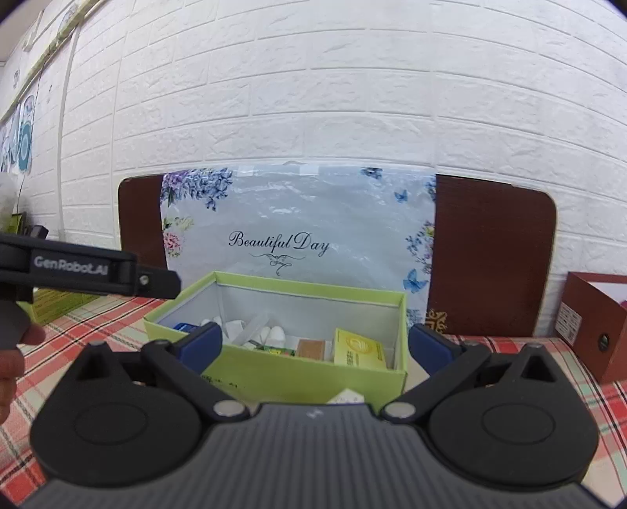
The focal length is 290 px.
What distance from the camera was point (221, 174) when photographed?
1.515ft

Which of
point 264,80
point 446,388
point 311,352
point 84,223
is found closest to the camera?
point 446,388

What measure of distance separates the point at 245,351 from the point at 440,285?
30.4 centimetres

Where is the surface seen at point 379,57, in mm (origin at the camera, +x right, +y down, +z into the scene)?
(102, -307, 372)

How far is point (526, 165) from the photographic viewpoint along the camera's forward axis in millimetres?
350

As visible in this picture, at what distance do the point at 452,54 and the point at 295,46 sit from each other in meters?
0.259

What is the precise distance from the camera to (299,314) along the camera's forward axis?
15.63 inches

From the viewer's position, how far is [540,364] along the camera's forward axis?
0.218 feet

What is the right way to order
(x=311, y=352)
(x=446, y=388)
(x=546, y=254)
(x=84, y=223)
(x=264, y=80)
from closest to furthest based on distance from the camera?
(x=446, y=388) < (x=311, y=352) < (x=546, y=254) < (x=264, y=80) < (x=84, y=223)

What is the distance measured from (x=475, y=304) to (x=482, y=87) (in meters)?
0.341

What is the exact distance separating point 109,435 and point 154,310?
298 mm

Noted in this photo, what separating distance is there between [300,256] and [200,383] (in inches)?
15.34

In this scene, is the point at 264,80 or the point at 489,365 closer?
the point at 489,365

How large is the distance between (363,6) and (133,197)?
1.931 feet

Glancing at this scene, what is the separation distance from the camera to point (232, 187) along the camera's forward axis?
0.459 meters

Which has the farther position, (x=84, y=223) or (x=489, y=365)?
(x=84, y=223)

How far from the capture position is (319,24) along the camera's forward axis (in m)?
0.378

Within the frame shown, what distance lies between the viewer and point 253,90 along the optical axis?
0.435 meters

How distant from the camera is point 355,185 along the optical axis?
1.345 ft

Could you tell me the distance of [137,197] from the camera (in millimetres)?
532

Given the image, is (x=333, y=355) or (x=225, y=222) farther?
(x=225, y=222)

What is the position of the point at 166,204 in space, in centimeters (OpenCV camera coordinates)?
(-28.1, -9.3, 50.1)

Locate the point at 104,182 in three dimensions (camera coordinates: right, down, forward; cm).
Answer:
(-52.7, -17.9, 57.9)
